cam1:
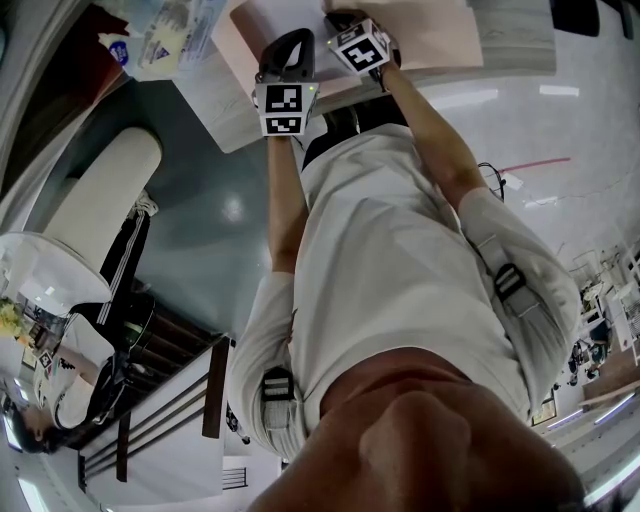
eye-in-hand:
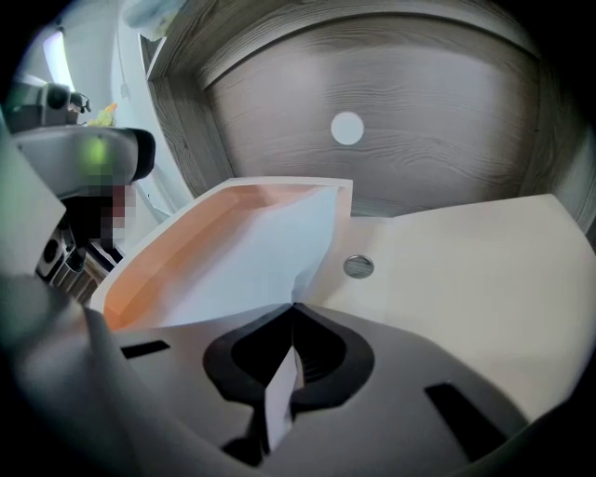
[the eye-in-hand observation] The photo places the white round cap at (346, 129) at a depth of 17.7 cm.
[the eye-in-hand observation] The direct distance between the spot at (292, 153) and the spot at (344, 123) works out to 10.8 cm.
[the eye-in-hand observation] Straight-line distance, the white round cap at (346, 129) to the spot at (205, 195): 24.7 cm.
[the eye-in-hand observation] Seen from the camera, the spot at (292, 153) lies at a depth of 24.6 cm.
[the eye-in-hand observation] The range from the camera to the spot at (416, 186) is 17.6 cm.
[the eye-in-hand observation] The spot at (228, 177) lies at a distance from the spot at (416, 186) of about 43.0 cm.
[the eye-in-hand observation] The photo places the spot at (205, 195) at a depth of 20.5 cm.
